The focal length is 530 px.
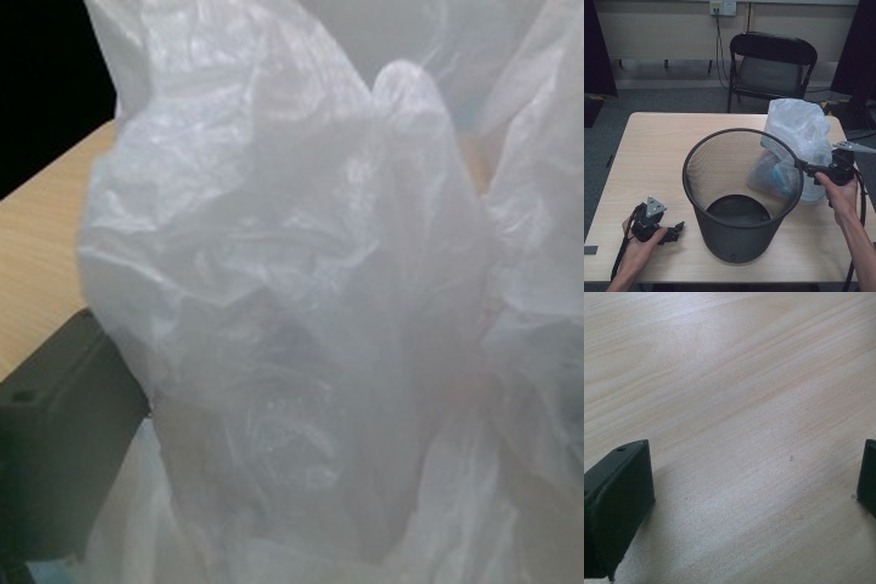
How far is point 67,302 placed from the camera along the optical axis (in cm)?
40.7

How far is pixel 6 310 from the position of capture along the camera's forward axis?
1.388 ft

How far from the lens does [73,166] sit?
609 millimetres

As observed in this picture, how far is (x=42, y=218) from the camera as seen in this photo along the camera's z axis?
53.0 cm

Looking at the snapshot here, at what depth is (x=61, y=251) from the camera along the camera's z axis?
18.37 inches

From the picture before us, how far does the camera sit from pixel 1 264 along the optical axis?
48.4 cm

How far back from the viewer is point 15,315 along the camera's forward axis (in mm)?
415
